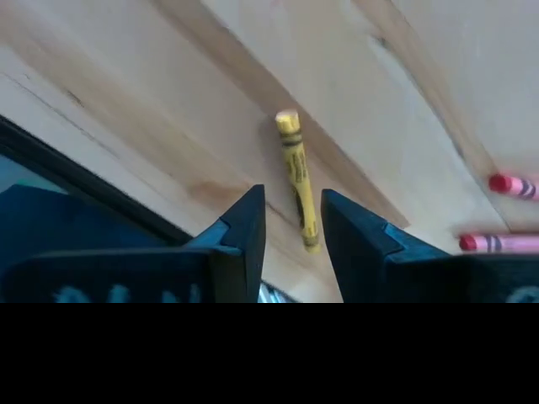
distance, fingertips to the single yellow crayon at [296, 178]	0.5 in
